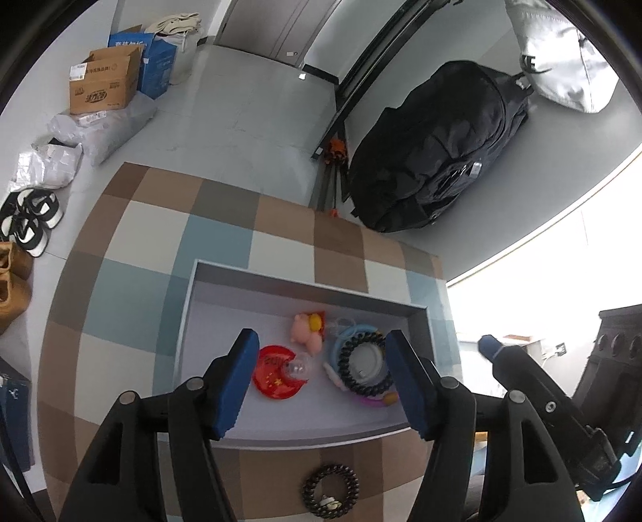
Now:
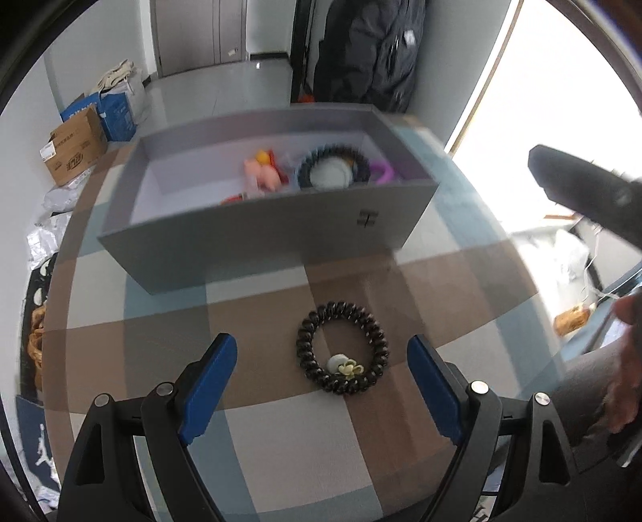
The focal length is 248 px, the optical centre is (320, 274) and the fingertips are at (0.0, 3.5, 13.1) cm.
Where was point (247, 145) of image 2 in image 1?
[303, 302]
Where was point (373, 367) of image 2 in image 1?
[347, 504]
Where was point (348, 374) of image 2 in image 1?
[331, 508]
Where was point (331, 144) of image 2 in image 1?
[374, 332]
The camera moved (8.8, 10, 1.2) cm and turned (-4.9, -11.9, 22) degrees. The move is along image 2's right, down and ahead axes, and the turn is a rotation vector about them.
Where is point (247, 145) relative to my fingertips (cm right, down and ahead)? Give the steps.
Same point in image 1: (303, 302)
Lens distortion: too large to triangulate
Estimated depth ≈ 16.5 cm
Right of the camera ≈ -5.6 cm
Down from the camera ≈ -9.8 cm
Offset = (right, down, depth) - fingertips = (-5.6, -9.8, 16.5) - (0.0, 3.5, 13.1) = (-5.6, -13.3, 3.4) cm
Is that point where the fingertips would close? no
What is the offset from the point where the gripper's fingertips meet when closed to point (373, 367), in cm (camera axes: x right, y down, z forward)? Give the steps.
Same point in image 1: (347, 504)
Lens distortion: too large to triangulate
Estimated depth ≈ 12.2 cm
Right of the camera ≈ 2.8 cm
Down from the camera ≈ 4.9 cm
Offset = (right, down, depth) - fingertips = (2.8, 4.9, 12.2) - (0.0, 3.5, 13.1) = (2.8, 1.4, -0.9) cm
Is that point where the fingertips would close? maybe
